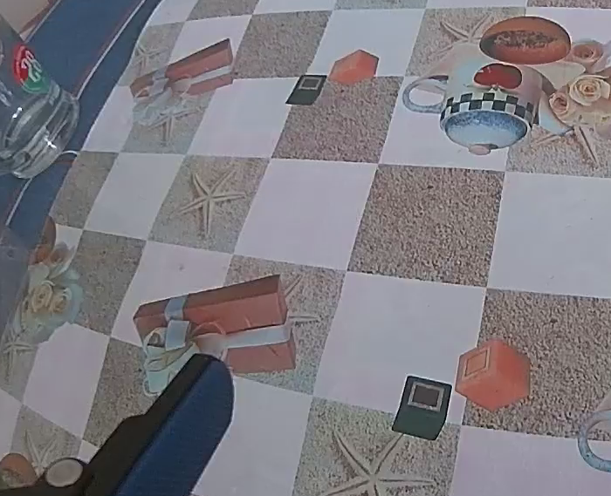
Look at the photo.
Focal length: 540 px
Prompt: is the spot at (402, 423) further away than 50 cm from cam
1: Yes
2: No
Response: 2

Prompt: Need depth of the spot at (368, 347) from the camera.
1: 7.0 cm
2: 23.4 cm
3: 12.8 cm
Response: 2

Prompt: Estimate the distance from the camera to the spot at (56, 183).
1: 66.1 cm
2: 112.1 cm
3: 38.9 cm
Response: 3

Prompt: Depth of the spot at (181, 164) from the viewer?
1: 33.8 cm
2: 21.6 cm
3: 13.8 cm
4: 8.8 cm
Response: 1

